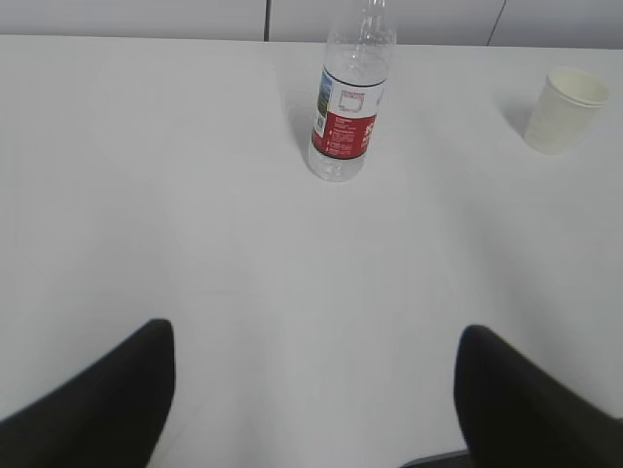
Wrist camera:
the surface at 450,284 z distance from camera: 43 cm
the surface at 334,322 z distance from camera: 39 cm
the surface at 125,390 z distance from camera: 9 cm
